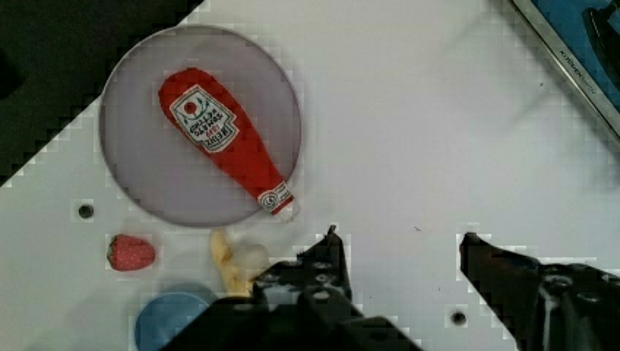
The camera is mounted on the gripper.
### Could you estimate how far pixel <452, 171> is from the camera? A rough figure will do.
In camera coordinates, pixel <452, 171> has a depth of 57 centimetres.

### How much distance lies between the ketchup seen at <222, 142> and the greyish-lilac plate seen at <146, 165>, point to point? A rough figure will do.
A straight line from the ketchup seen at <222, 142> to the greyish-lilac plate seen at <146, 165> would be 10 centimetres long.

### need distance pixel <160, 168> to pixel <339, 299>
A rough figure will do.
In the real scene, pixel <160, 168> and pixel <339, 299> are separated by 48 centimetres, point to point.

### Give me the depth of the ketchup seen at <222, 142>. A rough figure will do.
The camera is separated from the ketchup seen at <222, 142> by 52 centimetres.

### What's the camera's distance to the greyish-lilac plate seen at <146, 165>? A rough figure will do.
The camera is separated from the greyish-lilac plate seen at <146, 165> by 54 centimetres.

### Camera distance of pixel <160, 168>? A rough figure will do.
From the viewpoint of this photo, pixel <160, 168> is 55 centimetres away.

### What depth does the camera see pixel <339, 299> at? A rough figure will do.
From the viewpoint of this photo, pixel <339, 299> is 11 centimetres away.

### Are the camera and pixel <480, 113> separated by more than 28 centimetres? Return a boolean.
True

